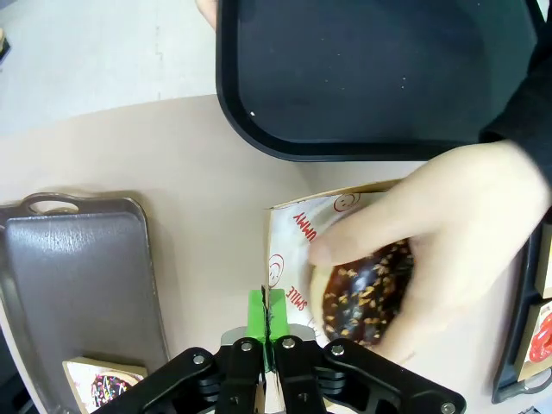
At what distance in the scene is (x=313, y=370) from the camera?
0.312ft

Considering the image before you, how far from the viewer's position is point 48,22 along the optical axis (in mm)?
306

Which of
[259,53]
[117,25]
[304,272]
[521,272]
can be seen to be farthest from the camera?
[521,272]

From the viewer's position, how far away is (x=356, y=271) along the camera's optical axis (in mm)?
166

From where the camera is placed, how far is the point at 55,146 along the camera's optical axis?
327 millimetres

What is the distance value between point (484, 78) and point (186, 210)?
0.334 metres

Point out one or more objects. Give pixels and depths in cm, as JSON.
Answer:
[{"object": "paper-lined cardboard box", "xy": [292, 231], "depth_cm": 15.0}, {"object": "chocolate sprinkled donut", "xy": [370, 291], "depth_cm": 17.0}]

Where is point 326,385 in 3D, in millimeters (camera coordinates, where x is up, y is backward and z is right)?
(-60, -96, 18)

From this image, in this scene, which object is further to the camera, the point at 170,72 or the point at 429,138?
the point at 170,72

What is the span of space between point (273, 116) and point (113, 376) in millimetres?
376

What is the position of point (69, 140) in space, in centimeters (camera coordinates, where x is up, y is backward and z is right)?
(9.0, -32.7, -26.0)

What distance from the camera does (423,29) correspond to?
214 mm

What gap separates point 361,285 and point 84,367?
393mm

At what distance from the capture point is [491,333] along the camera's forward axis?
0.366m

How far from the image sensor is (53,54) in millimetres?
313

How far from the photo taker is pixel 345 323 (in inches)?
6.68

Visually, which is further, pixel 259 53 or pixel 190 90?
pixel 190 90

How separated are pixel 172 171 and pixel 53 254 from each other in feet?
0.684
